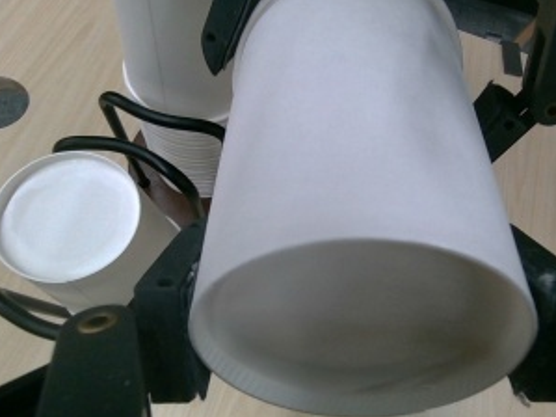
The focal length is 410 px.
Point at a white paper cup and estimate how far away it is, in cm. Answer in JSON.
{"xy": [80, 231], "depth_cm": 15.7}
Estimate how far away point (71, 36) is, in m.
0.350
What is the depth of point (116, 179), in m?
0.164
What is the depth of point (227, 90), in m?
0.203
